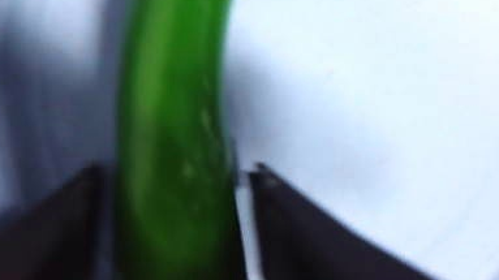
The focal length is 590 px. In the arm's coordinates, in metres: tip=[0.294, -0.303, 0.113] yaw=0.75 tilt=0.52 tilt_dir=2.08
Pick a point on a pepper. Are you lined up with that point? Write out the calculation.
Pepper: at (180, 130)
Where the gripper would land: (176, 184)
Offset right in the picture ≈ 0.000 m
Offset up in the picture ≈ 0.011 m
Picture right, in the arm's axes = (cos(yaw), sin(yaw)) = (cos(0.75), sin(0.75)) = (0.732, 0.682)
Picture up, in the arm's axes = (-sin(yaw), cos(yaw)) = (-0.682, 0.732)
Move = offset right × picture right + offset up × picture up = 0.000 × (0.732, 0.682) + 0.011 × (-0.682, 0.732) = (-0.008, 0.008) m
New position = tip + move = (0.294, -0.303) + (-0.008, 0.008) = (0.286, -0.295) m
Length of the move = √((-0.008)² + 0.008²) = 0.011 m
Lined up (within 0.02 m)? 0.011 < 0.02, so yes
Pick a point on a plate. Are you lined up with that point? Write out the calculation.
Plate: at (403, 77)
Where the gripper would land: (176, 184)
Offset right in the picture ≈ 0.080 m
Offset up in the picture ≈ 0.030 m
Picture right, in the arm's axes = (cos(yaw), sin(yaw)) = (cos(0.75), sin(0.75)) = (0.732, 0.682)
Picture up, in the arm's axes = (-sin(yaw), cos(yaw)) = (-0.682, 0.732)
Move = offset right × picture right + offset up × picture up = 0.080 × (0.732, 0.682) + 0.030 × (-0.682, 0.732) = (0.038, 0.077) m
New position = tip + move = (0.294, -0.303) + (0.038, 0.077) = (0.332, -0.226) m
Length of the move = √(0.038² + 0.077²) = 0.086 m
Lined up (within 0.02 m)? 0.086 ≥ 0.02, so no
